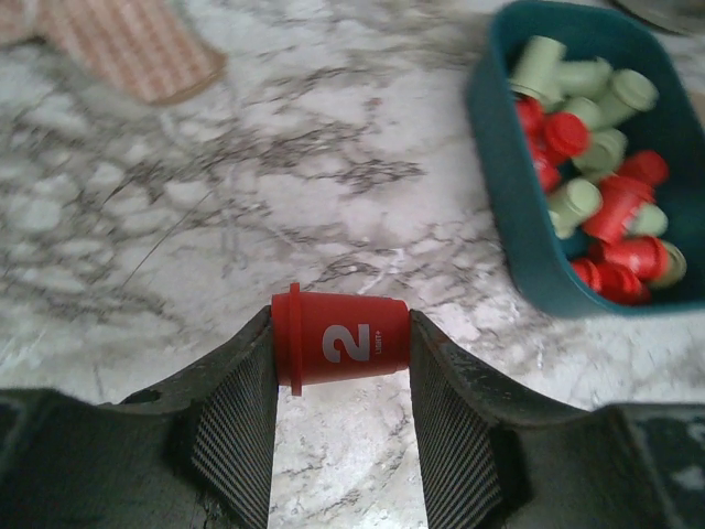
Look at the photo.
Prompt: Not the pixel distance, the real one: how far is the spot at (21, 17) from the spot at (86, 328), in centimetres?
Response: 18.3 cm

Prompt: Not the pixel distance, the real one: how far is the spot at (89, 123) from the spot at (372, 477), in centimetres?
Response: 28.4 cm

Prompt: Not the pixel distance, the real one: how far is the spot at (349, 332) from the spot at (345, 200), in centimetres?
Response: 18.4 cm

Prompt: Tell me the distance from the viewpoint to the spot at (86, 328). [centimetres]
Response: 23.9 cm

